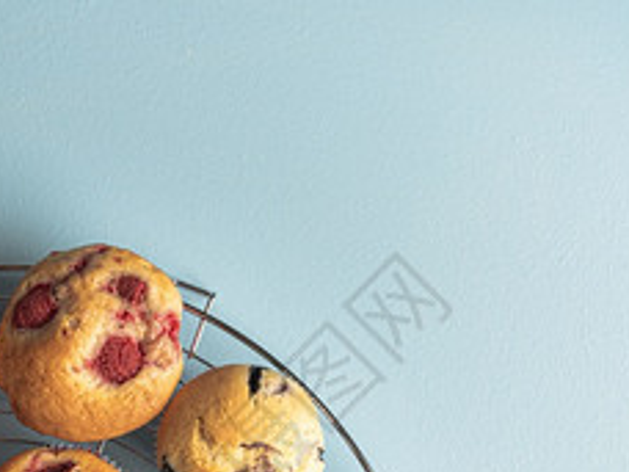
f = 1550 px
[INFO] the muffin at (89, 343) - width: 7 centimetres
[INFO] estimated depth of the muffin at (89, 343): 56 centimetres
